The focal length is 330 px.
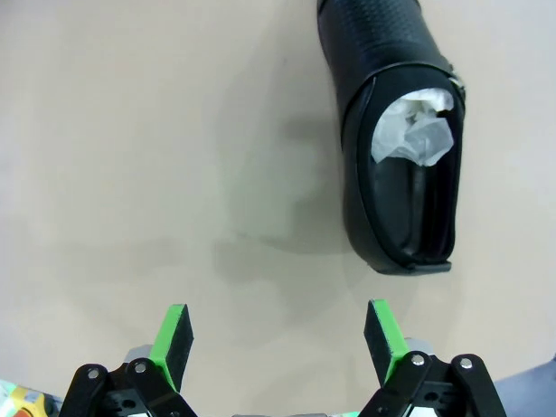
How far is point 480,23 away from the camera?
0.237 metres

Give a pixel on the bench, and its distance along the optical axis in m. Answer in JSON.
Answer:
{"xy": [121, 154], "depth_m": 0.247}

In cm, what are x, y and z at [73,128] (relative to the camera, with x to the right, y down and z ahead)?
(-17.7, -7.0, 24.2)

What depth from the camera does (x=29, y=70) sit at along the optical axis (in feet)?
0.754

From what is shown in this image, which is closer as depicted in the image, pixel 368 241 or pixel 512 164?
pixel 368 241

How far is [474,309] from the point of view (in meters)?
0.281

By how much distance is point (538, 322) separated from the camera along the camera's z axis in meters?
0.291

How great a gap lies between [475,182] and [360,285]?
0.141 metres

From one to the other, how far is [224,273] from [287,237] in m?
0.060

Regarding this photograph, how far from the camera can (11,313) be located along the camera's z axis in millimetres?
267

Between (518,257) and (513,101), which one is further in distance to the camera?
(518,257)

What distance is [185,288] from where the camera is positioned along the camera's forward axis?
26.6cm

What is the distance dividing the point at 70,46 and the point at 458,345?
0.479m

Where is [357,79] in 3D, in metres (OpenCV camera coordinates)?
(0.045, -0.074, 0.175)

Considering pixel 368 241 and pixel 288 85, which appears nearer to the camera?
pixel 368 241

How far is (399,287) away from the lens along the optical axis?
0.273 meters

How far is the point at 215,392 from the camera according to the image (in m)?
0.285

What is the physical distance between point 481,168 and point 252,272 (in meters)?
0.225
